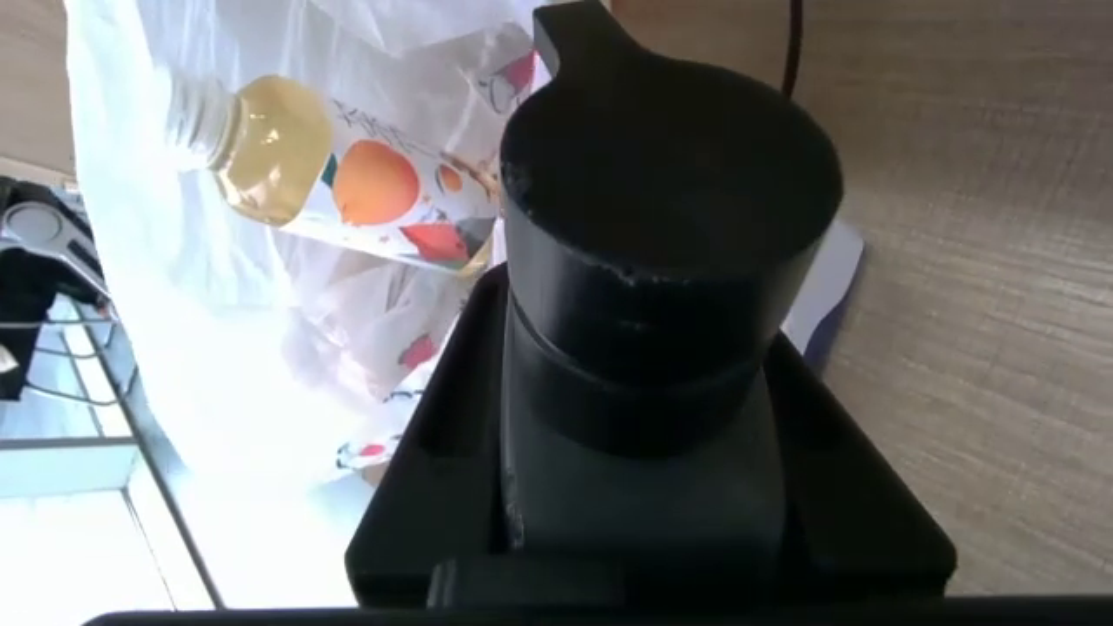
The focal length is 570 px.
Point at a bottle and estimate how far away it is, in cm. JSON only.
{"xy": [322, 173], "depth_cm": 25.0}
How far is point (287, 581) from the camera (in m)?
1.648
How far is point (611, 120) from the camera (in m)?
0.064
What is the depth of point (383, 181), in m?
0.270
